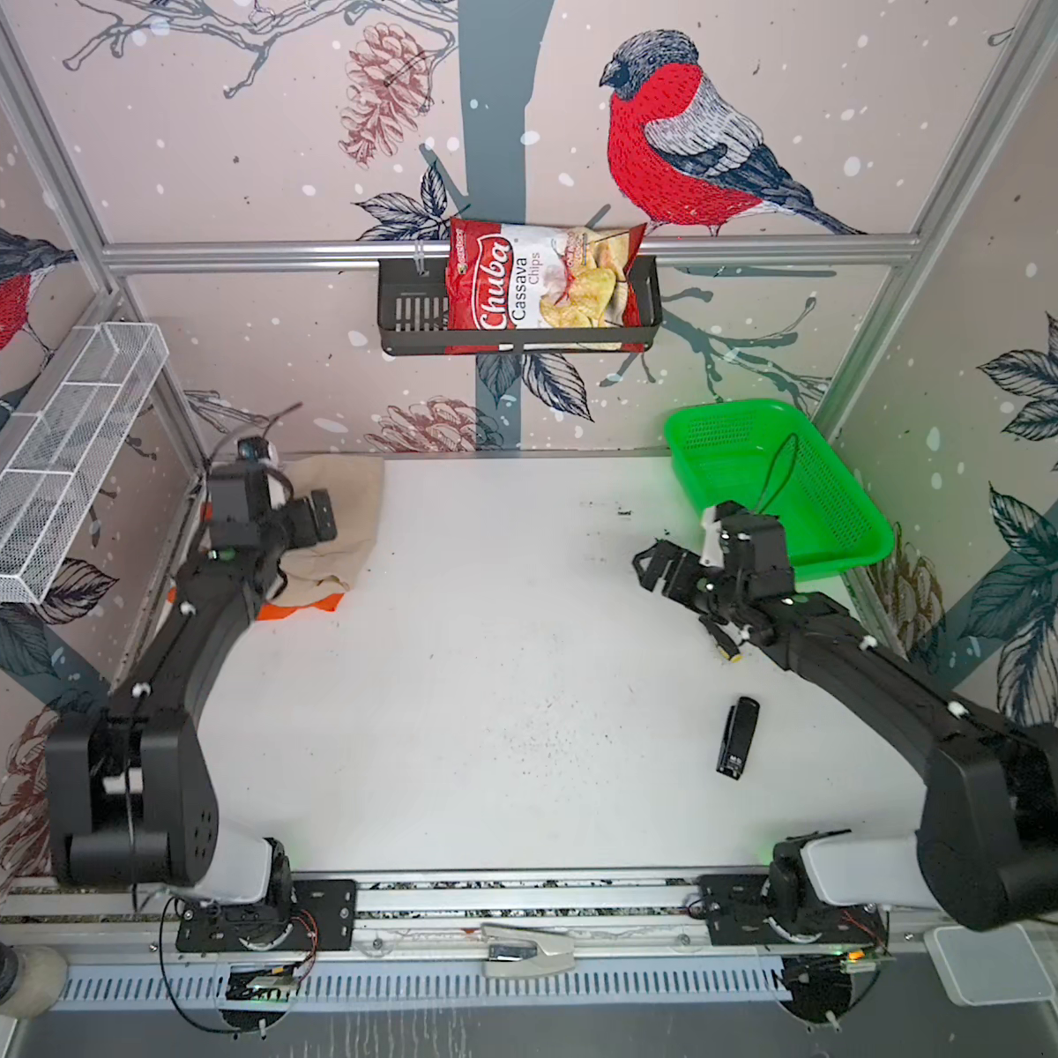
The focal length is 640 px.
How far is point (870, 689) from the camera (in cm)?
53.2
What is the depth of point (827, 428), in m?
1.19
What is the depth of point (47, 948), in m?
0.73
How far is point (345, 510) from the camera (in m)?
1.11
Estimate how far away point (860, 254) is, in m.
0.94
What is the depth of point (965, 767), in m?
0.43
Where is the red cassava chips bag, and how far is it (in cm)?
(511, 286), 89.3 cm
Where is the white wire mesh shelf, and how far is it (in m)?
(11, 548), 0.708 m
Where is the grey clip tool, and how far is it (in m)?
(512, 949), 0.708 m
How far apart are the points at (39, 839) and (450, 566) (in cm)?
66.3
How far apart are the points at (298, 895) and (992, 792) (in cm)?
69.5
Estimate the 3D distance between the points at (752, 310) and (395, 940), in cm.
103.7
